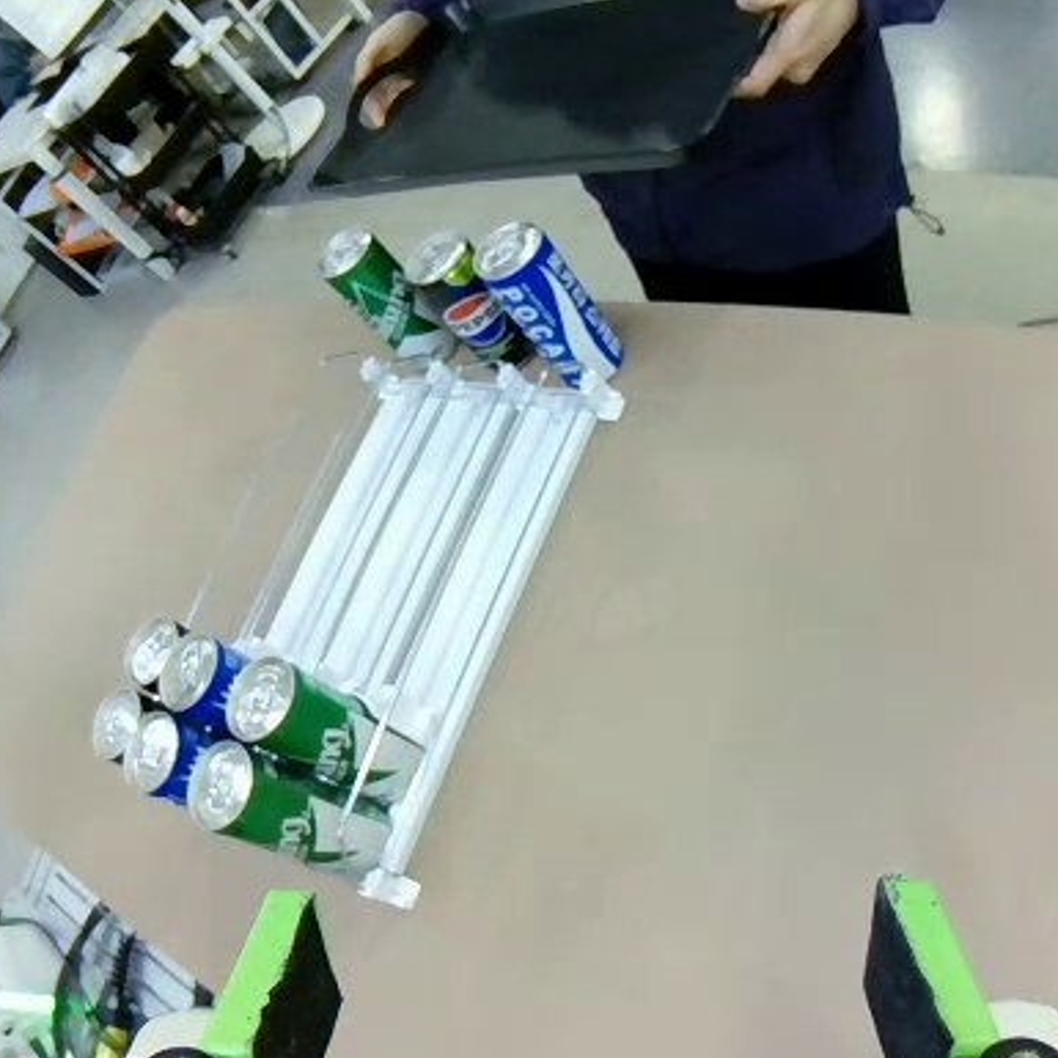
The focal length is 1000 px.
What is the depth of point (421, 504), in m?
0.739
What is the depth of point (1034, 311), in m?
1.624
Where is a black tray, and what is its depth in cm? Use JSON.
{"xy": [605, 70], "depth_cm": 58.1}
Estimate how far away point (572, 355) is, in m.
0.689
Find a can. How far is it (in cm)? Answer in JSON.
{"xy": [545, 298], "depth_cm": 64.3}
